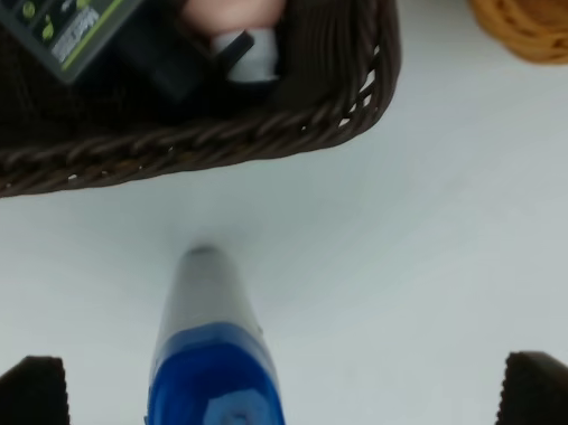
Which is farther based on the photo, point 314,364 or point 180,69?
point 314,364

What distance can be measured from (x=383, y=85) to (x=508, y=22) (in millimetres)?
65

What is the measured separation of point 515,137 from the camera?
0.341 metres

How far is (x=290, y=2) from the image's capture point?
0.906 feet

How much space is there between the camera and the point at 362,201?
0.334 m

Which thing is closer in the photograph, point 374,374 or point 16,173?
point 16,173

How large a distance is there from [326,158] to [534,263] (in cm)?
12.0

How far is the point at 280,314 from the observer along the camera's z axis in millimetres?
334

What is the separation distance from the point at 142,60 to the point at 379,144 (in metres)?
0.130

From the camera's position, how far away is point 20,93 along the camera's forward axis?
29.9cm

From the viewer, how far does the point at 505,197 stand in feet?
1.127

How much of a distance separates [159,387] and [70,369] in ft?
0.584

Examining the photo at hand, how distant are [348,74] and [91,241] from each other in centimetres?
15.4

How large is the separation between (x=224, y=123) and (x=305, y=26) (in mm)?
70

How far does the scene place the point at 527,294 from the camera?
1.153ft

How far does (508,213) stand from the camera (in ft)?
1.130

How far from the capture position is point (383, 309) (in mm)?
342

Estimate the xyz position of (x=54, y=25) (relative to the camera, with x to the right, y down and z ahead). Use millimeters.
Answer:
(-85, -70, 252)

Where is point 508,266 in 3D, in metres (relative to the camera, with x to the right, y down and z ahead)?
(0.113, 0.027, 0.348)

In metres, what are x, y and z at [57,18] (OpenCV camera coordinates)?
(-0.084, -0.072, 0.251)
